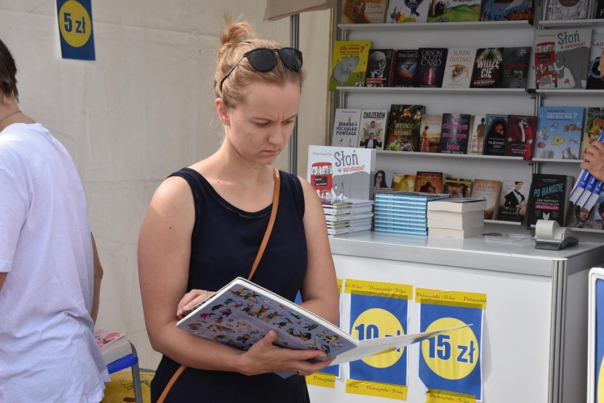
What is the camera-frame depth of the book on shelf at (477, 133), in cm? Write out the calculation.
Edge pixels: (479, 115), (474, 154)
Actual span across the view ≈ 30.0 cm
Span in pixels = sqrt((479 - 474)^2 + (154 - 115)^2) = 39 px
Focal length ≈ 680 px
Depth = focal length * actual span / span in pixels = 680 * 30.0 / 39 = 523.1 cm
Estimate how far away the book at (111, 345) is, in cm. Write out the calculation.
Edge pixels: (95, 329), (108, 364)
Actual span across the view ≈ 11.5 cm
Span in pixels = sqrt((108 - 95)^2 + (364 - 329)^2) = 37 px
Depth = focal length * actual span / span in pixels = 680 * 11.5 / 37 = 211.4 cm
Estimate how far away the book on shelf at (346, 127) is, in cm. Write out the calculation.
Edge pixels: (346, 108), (346, 147)
Actual span across the view ≈ 31.5 cm
Span in pixels = 147 - 108 = 39 px
Depth = focal length * actual span / span in pixels = 680 * 31.5 / 39 = 549.2 cm
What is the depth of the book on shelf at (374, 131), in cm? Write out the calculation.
Edge pixels: (373, 109), (373, 148)
Actual span across the view ≈ 31.4 cm
Span in pixels = 148 - 109 = 39 px
Depth = focal length * actual span / span in pixels = 680 * 31.4 / 39 = 547.5 cm
